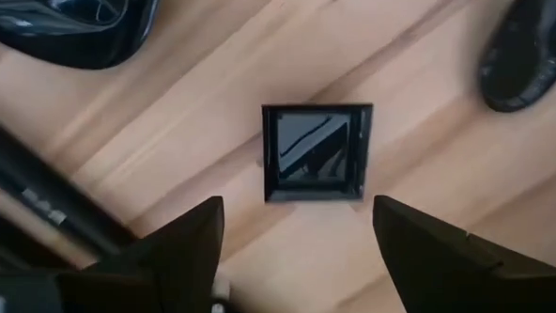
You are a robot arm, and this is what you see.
### What's the distance to the surface at (548, 239) from the camera position in millimetres?
229 millimeters.

### Quick one: depth of the surface at (545, 113) in millimetres?
193 millimeters.

### What's the distance from my viewpoint to the surface at (90, 171) in millimetres?
193 millimeters.

### Please report the distance between the lens and the surface at (47, 38). Use millimetres.
143 millimeters.

### Depth reading at the surface at (522, 95) in millimetres?
178 millimeters.

### Could you estimate how far the surface at (108, 123) is from the camera in millimetres?
182 millimeters.

### What's the distance to the surface at (141, 141) from the camera position in millimetres?
187 millimeters.

